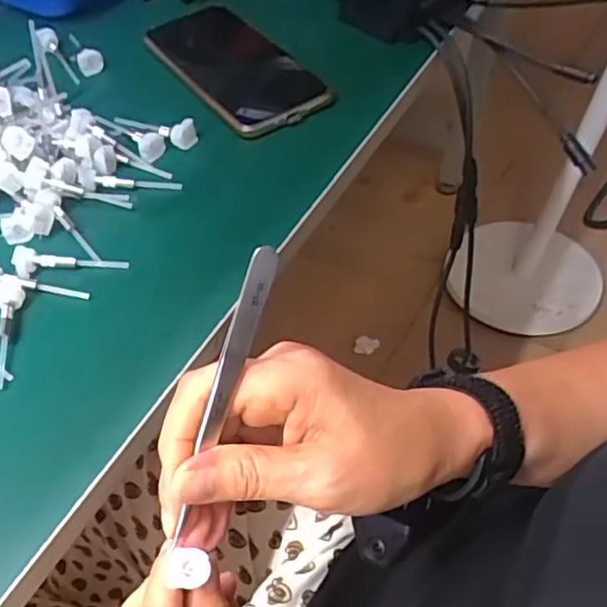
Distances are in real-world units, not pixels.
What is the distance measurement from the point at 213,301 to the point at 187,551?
149 mm

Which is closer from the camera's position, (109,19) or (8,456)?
(8,456)

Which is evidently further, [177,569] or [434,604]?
[434,604]

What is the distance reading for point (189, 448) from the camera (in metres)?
0.233

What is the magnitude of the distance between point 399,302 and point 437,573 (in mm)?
922

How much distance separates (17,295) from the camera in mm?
347

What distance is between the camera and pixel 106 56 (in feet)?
1.687

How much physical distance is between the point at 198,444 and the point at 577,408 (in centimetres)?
20.3

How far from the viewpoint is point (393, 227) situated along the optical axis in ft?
4.066

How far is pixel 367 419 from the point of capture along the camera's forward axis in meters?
0.245

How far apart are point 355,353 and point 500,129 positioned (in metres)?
0.587

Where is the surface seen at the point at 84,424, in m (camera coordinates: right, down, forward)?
(-0.110, 0.061, 0.302)

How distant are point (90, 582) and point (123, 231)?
17.85 inches

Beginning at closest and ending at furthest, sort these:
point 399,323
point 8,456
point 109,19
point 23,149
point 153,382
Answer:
point 8,456, point 153,382, point 23,149, point 109,19, point 399,323

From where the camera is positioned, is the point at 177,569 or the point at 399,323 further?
the point at 399,323

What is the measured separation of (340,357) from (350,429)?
971mm

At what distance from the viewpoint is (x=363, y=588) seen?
0.374 meters

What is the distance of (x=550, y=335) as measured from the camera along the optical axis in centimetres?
124.5

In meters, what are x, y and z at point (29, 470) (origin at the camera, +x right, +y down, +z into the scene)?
(-0.132, 0.080, 0.281)

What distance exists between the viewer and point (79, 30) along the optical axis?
1.758ft

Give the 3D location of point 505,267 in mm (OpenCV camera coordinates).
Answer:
(393, -62, 1327)

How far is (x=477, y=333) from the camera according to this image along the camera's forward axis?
3.890ft

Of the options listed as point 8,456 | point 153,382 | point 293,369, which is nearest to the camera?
point 293,369
